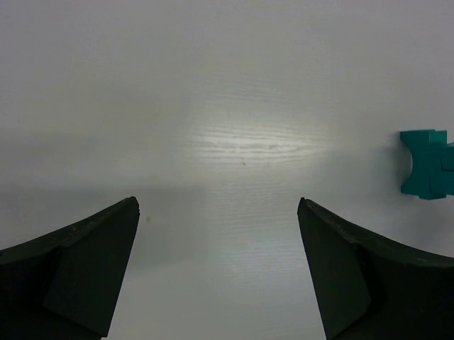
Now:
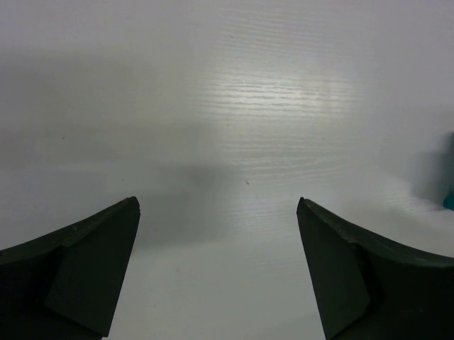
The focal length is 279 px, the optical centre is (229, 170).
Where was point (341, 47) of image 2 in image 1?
[304, 68]
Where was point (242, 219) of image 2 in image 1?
[237, 200]
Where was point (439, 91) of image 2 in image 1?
[380, 101]
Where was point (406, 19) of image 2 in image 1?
[348, 50]
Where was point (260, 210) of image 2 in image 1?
[252, 192]
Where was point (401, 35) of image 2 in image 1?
[346, 60]
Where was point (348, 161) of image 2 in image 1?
[319, 153]
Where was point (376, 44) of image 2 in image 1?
[329, 66]
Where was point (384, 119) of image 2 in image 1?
[342, 121]
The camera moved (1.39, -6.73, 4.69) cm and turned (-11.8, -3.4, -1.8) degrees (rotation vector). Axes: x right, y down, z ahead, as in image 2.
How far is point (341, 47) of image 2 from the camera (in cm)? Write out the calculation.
Match in image 1: (304, 68)
Lens distortion: small
With the camera's turn undone = (304, 68) rotated by (11.8, 3.4, 1.8) degrees = (336, -3)
Parallax in y = -3 − 47 = -50 px
Pixels from centre = -3 − 170 = -173 px
Depth = (focal length × move down − pixels from centre × move ahead) / parallax = (279 × (-6.73) − (-173) × 4.69) / (-50) = (-1877.67 − (-811.37)) / (-50) = -1066.3 / (-50) = 21.3 cm
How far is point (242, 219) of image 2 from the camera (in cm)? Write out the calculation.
Match in image 1: (237, 200)
Lens distortion: small
With the camera's turn undone = (237, 200) rotated by (11.8, 3.4, 1.8) degrees = (254, 143)
Parallax in y = 143 − 219 = -76 px
Pixels from centre = 143 − 170 = -27 px
Depth = (focal length × move down − pixels from centre × move ahead) / parallax = (279 × (-6.73) − (-27) × 4.69) / (-76) = (-1877.67 − (-126.63)) / (-76) = -1751.04 / (-76) = 23.0 cm
